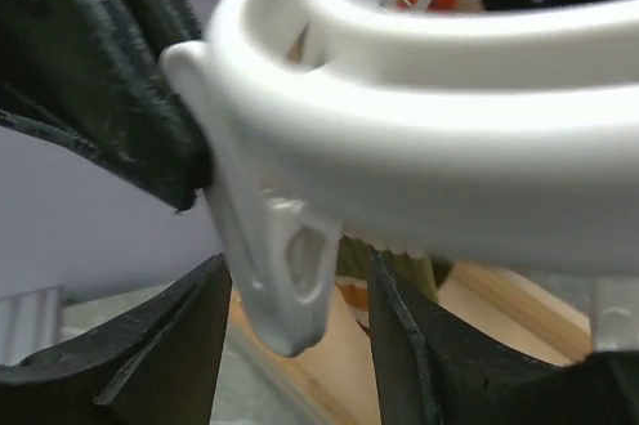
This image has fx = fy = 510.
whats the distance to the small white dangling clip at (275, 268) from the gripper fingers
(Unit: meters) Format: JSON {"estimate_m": 0.059}
